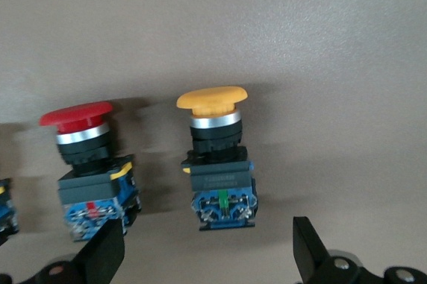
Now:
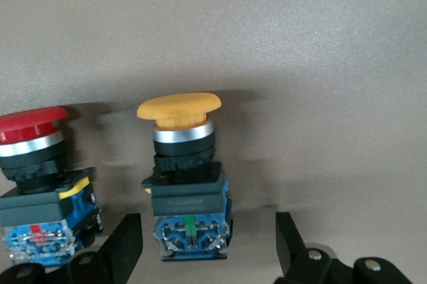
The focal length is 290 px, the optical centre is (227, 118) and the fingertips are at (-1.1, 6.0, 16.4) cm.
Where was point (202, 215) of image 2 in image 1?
[234, 189]
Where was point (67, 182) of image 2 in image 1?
[115, 166]
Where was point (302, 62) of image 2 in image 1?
[314, 59]
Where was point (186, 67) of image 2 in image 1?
[214, 65]
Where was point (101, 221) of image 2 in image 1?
[140, 202]
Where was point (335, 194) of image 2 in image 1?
[344, 171]
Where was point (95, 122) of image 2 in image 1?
[134, 115]
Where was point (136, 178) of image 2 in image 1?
[171, 163]
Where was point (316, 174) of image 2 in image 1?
[327, 155]
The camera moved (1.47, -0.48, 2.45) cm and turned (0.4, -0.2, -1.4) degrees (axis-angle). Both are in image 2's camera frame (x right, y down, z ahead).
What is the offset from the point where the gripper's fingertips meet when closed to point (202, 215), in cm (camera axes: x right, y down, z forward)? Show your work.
In image 1: (234, 189)
Lens distortion: small
With the camera's turn undone = (234, 189) rotated by (-0.4, 0.2, 1.4) degrees = (233, 191)
Shift in x = 233 − 202 = 31 px
Pixels from centre = 233 − 227 = 6 px
Depth = (focal length × move right − pixels from centre × move ahead) / shift = (290 × 1.47 − 6 × 2.45) / 31 = (426.3 − 14.7) / 31 = 411.6 / 31 = 13.3 cm
Right of the camera = (x − centre x) × depth / focal length = (202 − 227) × 13.3 / 290 = -1.1 cm
Down from the camera = (y − centre y) × depth / focal length = (215 − 118) × 13.3 / 290 = 4.4 cm
From the fingertips = (right, down, depth) − fingertips = (-1.1, 4.4, 13.3) − (-1.1, 6.0, 16.4) = (0.0, -1.6, -3.1) cm
Would the fingertips close on that exact spot? no
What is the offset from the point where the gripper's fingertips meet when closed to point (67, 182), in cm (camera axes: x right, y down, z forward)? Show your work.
In image 1: (115, 166)
Lens distortion: small
With the camera's turn undone = (115, 166) rotated by (-0.4, 0.2, 1.4) degrees = (115, 165)
Shift in x = 115 − 67 = 48 px
Pixels from centre = 115 − 227 = -112 px
Depth = (focal length × move right − pixels from centre × move ahead) / shift = (290 × 1.47 − (-112) × 2.45) / 48 = (426.3 − (-274.4)) / 48 = 700.7 / 48 = 14.6 cm
Right of the camera = (x − centre x) × depth / focal length = (67 − 227) × 14.6 / 290 = -8.1 cm
Down from the camera = (y − centre y) × depth / focal length = (182 − 118) × 14.6 / 290 = 3.2 cm
From the fingertips = (right, down, depth) − fingertips = (-8.1, 3.2, 14.6) − (-1.1, 6.0, 16.4) = (-7.0, -2.8, -1.8) cm
Would the fingertips close on that exact spot? no
